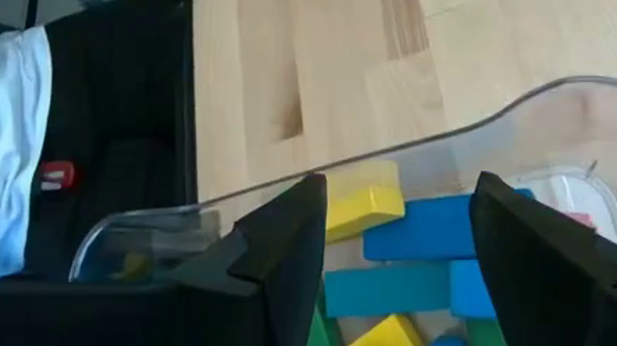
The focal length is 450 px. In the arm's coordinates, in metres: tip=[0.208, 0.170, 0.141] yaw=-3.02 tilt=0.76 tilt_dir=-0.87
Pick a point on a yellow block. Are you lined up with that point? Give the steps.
Yellow block: pixel (393, 339)
Going straight down, the gripper lands at: (511, 213)
Offset right in the picture ≈ -0.057 m
Offset up in the picture ≈ -0.063 m
Picture right, in the arm's axes = (cos(yaw), sin(yaw)) = (cos(-3.02), sin(-3.02)) = (-0.993, -0.121)
Picture up, in the arm's axes = (-sin(yaw), cos(yaw)) = (0.121, -0.993)
Move = offset right × picture right + offset up × picture up = -0.057 × (-0.993, -0.121) + (-0.063) × (0.121, -0.993) = (0.049, 0.069) m
Goal = tip + move = (0.208, 0.170) + (0.049, 0.069) = (0.257, 0.239) m
Length of the move = √(0.049² + 0.069²) = 0.085 m
Lined up (within 0.02 m)? 0.085 ≥ 0.02, so no
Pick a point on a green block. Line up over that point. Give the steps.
Green block: pixel (484, 330)
Going straight down, the gripper lands at: (511, 213)
Offset right in the picture ≈ -0.012 m
Offset up in the picture ≈ -0.054 m
Picture right, in the arm's axes = (cos(yaw), sin(yaw)) = (cos(-3.02), sin(-3.02)) = (-0.993, -0.121)
Picture up, in the arm's axes = (-sin(yaw), cos(yaw)) = (0.121, -0.993)
Move = offset right × picture right + offset up × picture up = -0.012 × (-0.993, -0.121) + (-0.054) × (0.121, -0.993) = (0.005, 0.055) m
Goal = tip + move = (0.208, 0.170) + (0.005, 0.055) = (0.213, 0.225) m
Length of the move = √(0.005² + 0.055²) = 0.055 m
Already lined up (within 0.02 m)? 0.055 ≥ 0.02, so no
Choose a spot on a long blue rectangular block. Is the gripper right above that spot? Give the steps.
Long blue rectangular block: pixel (391, 289)
Going straight down, the gripper lands at: (511, 213)
Offset right in the picture ≈ -0.059 m
Offset up in the picture ≈ -0.038 m
Picture right, in the arm's axes = (cos(yaw), sin(yaw)) = (cos(-3.02), sin(-3.02)) = (-0.993, -0.121)
Picture up, in the arm's axes = (-sin(yaw), cos(yaw)) = (0.121, -0.993)
Move = offset right × picture right + offset up × picture up = -0.059 × (-0.993, -0.121) + (-0.038) × (0.121, -0.993) = (0.054, 0.045) m
Goal = tip + move = (0.208, 0.170) + (0.054, 0.045) = (0.262, 0.215) m
Length of the move = √(0.054² + 0.045²) = 0.070 m
Lined up (within 0.02 m)? 0.070 ≥ 0.02, so no
